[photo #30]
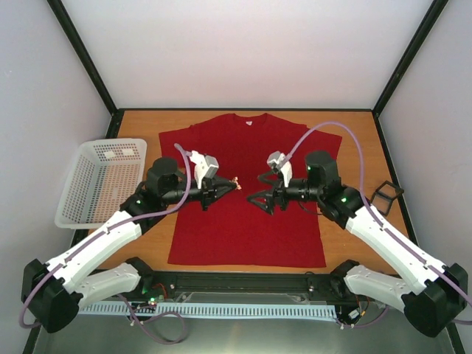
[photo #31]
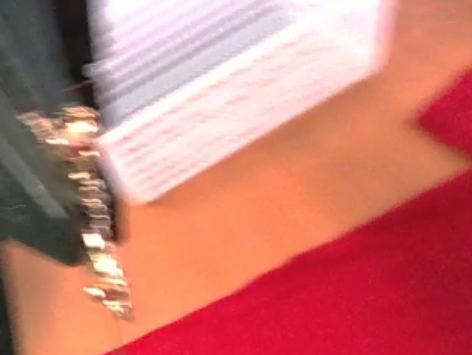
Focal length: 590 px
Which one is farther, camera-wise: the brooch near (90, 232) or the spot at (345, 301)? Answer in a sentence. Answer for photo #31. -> For the brooch near (90, 232) versus the spot at (345, 301), the deeper object is the spot at (345, 301).
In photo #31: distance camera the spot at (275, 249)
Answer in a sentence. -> The camera sees the spot at (275, 249) at a depth of 47 cm.
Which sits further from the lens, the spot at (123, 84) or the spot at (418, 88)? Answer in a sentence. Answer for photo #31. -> Of the two, the spot at (418, 88) and the spot at (123, 84), the farther is the spot at (123, 84).
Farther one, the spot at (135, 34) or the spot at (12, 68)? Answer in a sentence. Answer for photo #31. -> Of the spot at (135, 34) and the spot at (12, 68), the more distant from the viewpoint is the spot at (135, 34).
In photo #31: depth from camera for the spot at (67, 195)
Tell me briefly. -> The scene depth at the spot at (67, 195) is 11 cm.
